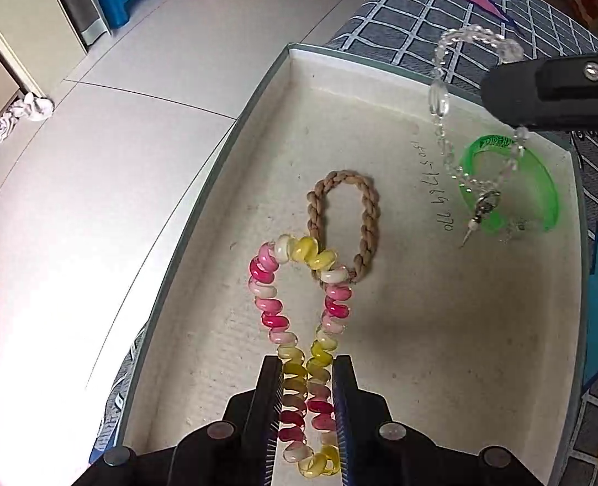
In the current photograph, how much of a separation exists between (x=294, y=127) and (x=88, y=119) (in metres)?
1.058

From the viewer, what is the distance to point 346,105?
212 millimetres

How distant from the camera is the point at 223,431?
0.070m

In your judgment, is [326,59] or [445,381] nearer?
[445,381]

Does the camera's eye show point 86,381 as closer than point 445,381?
No

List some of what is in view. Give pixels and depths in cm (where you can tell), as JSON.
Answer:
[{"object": "green bangle", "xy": [509, 189]}, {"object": "pink-and-yellow coil bracelet", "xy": [299, 321]}, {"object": "white tray", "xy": [443, 371], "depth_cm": 15.2}, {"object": "brown braided bracelet", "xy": [346, 222]}]

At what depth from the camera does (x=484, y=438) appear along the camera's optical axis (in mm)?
139

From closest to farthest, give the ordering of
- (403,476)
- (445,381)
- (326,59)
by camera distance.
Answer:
(403,476), (445,381), (326,59)

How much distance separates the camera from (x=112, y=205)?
2.670 ft

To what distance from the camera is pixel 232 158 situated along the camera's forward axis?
0.551 feet

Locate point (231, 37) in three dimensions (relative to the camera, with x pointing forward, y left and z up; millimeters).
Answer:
(1048, 244, 741)

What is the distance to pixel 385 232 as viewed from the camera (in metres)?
0.178

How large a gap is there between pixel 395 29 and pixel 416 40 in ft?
0.069

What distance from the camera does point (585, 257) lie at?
14.6 cm

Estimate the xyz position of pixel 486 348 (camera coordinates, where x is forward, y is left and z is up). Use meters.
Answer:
(0.156, -0.100, -0.054)

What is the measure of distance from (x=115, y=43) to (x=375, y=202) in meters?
1.435

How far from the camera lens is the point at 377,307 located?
0.163m

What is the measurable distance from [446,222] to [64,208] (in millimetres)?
988
